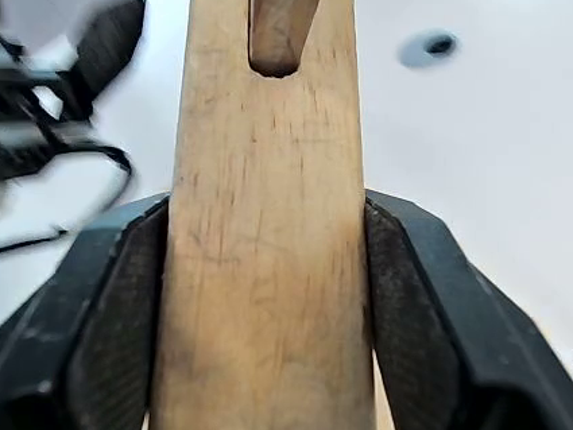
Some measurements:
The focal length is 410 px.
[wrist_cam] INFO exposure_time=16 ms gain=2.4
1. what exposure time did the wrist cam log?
16 ms
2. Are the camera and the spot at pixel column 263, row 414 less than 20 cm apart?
yes
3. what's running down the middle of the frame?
a wooden board
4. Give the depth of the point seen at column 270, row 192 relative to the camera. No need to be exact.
Depth: 8 cm.
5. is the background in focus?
No, the background is blurry, while the nearer parts are sharper.
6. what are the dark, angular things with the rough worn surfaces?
gripper fingers
